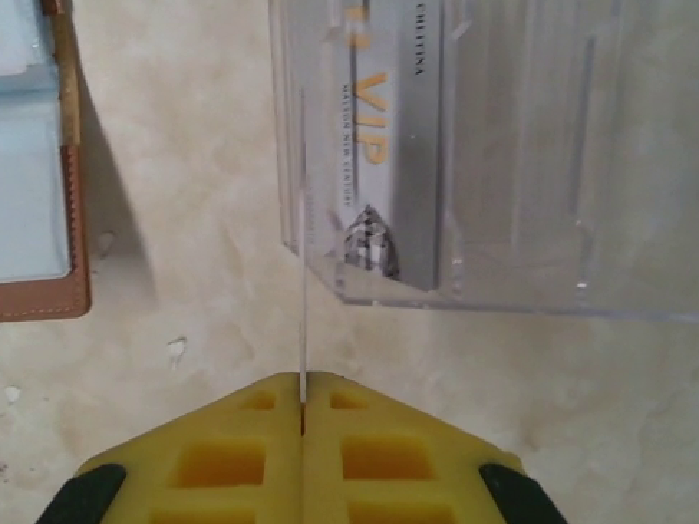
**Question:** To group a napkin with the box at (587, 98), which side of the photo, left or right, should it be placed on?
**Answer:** right

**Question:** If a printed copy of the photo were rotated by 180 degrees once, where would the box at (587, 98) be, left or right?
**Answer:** left

